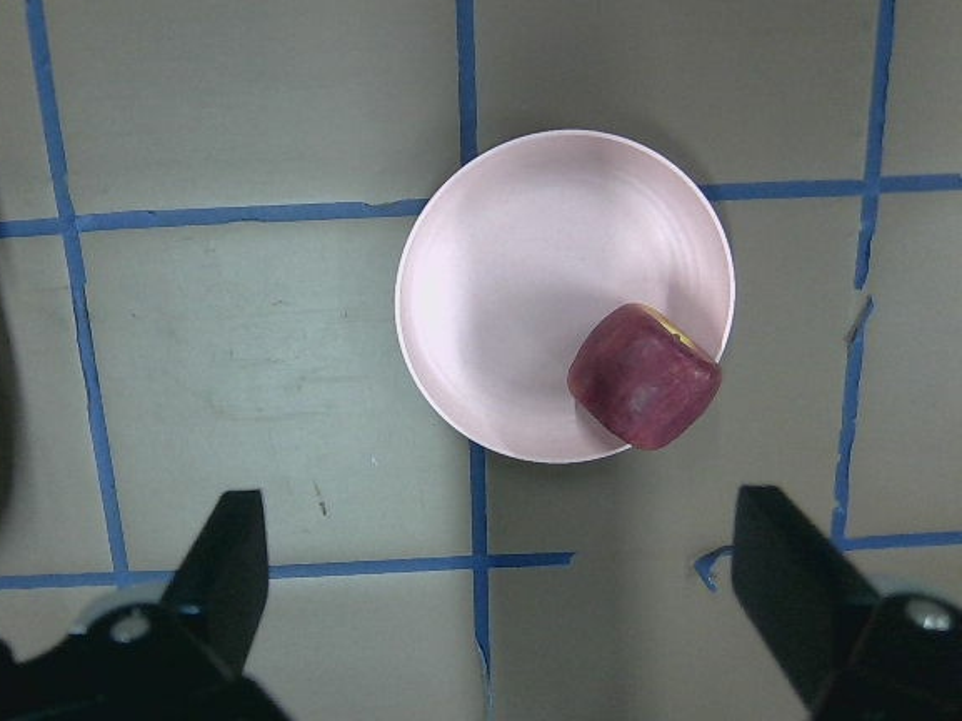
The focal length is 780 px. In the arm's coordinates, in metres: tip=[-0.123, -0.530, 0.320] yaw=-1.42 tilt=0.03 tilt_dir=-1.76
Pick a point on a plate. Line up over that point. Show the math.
Plate: at (564, 227)
Spot straight below the gripper: (456, 268)
Error right in the picture: about 0.064 m
Error up in the picture: about 0.023 m
Picture right, in the arm's axes = (cos(yaw), sin(yaw)) = (cos(-1.42), sin(-1.42)) = (0.150, -0.989)
Picture up, in the arm's axes = (-sin(yaw), cos(yaw)) = (0.989, 0.150)
Move = error right * picture right + error up * picture up = 0.064 * (0.150, -0.989) + 0.023 * (0.989, 0.150) = (0.032, -0.060) m
Goal = tip + move = (-0.123, -0.530) + (0.032, -0.060) = (-0.091, -0.590) m
Distance to move = sqrt(0.032^2 + (-0.060)^2) = 0.068 m
Lined up already (within 0.02 m)? 0.068 >= 0.02, so no
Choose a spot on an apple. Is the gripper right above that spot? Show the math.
Apple: at (641, 378)
Spot straight below the gripper: (456, 268)
Error right in the picture: about 0.095 m
Error up in the picture: about -0.050 m
Picture right, in the arm's axes = (cos(yaw), sin(yaw)) = (cos(-1.42), sin(-1.42)) = (0.150, -0.989)
Picture up, in the arm's axes = (-sin(yaw), cos(yaw)) = (0.989, 0.150)
Move = error right * picture right + error up * picture up = 0.095 * (0.150, -0.989) + (-0.050) * (0.989, 0.150) = (-0.035, -0.101) m
Goal = tip + move = (-0.123, -0.530) + (-0.035, -0.101) = (-0.158, -0.631) m
Distance to move = sqrt((-0.035)^2 + (-0.101)^2) = 0.107 m
Lined up (within 0.02 m)? 0.107 >= 0.02, so no
